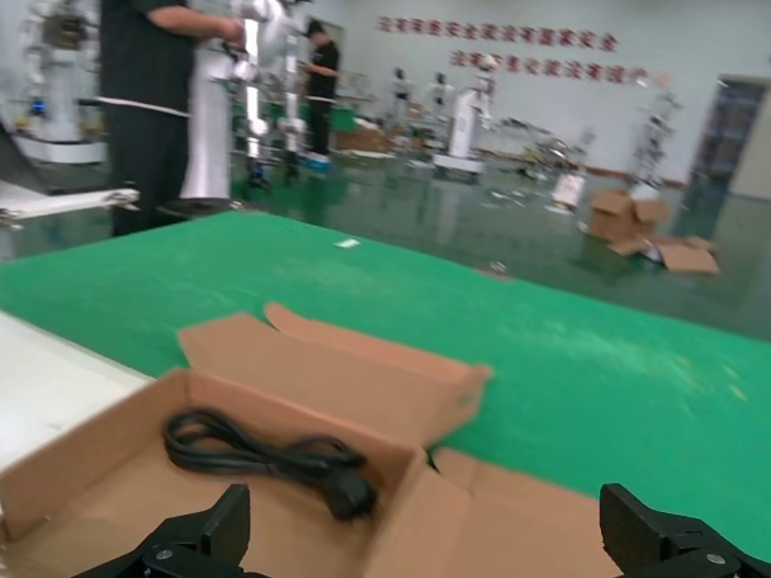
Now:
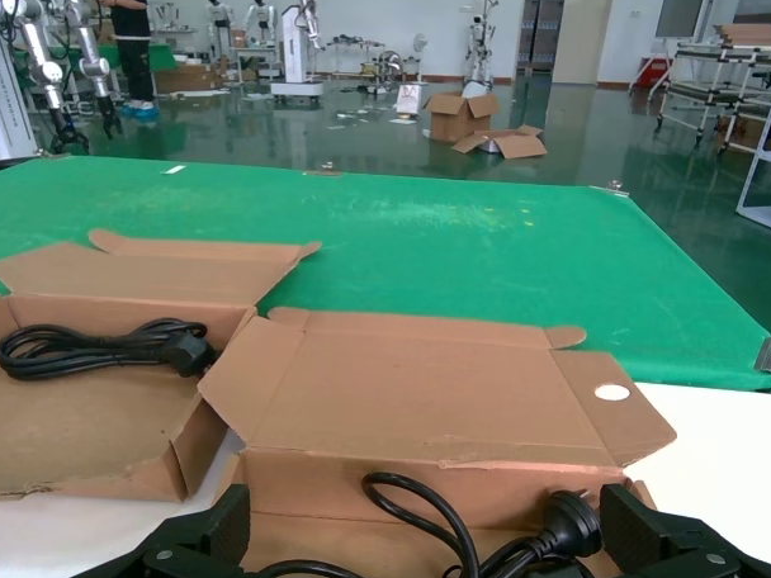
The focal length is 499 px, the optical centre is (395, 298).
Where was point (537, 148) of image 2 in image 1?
[706, 265]
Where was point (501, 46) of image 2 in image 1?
[677, 149]
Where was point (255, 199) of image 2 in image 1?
[422, 294]
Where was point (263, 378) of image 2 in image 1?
[430, 565]
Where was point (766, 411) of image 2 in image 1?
out of view
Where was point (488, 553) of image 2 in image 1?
out of view
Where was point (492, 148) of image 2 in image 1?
[655, 256]
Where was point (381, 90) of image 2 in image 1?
[539, 175]
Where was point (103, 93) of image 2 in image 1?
[292, 148]
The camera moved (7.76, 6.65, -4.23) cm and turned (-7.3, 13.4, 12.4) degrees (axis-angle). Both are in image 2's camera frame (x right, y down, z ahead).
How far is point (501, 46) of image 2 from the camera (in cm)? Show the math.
Same point in image 1: (677, 149)
Lens distortion: small
Corrected for the turn = (677, 149) rotated by (7.3, -13.4, -12.4) degrees = (507, 50)
Parallax in x = 507 − 501 = 6 px, too small to triangulate
Estimated depth ≈ 552.4 cm
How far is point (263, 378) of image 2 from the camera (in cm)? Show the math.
Same point in image 1: (430, 565)
Lens distortion: small
Corrected for the turn = (430, 565) rotated by (7.3, -13.4, -12.4) degrees = (362, 487)
Parallax in y = 487 − 378 = 109 px
Pixels from centre = 487 − 298 = 189 px
Depth = (focal length × move down − pixels from centre × move ahead) ÷ parallax = (499 × 6.65 − 189 × (-4.23)) ÷ 109 = (3318.35 − (-799.47)) ÷ 109 = 4117.82 ÷ 109 = 37.8 cm
